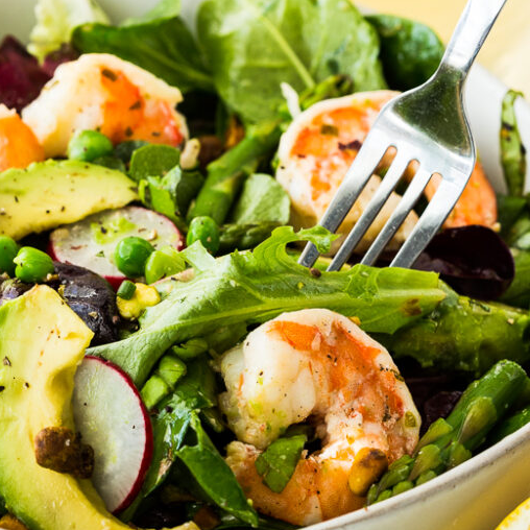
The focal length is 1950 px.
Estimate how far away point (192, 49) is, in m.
0.539
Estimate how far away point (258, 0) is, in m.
0.530
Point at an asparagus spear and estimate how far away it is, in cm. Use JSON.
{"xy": [483, 330], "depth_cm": 45.0}
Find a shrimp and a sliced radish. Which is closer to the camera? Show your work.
Shrimp: pixel (337, 150), depth: about 48.0 cm
Sliced radish: pixel (113, 430), depth: about 41.0 cm
Comparison: 41.0 < 48.0
Closer to the camera: sliced radish
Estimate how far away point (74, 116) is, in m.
0.490
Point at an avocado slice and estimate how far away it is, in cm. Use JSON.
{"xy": [45, 403], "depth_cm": 40.8}
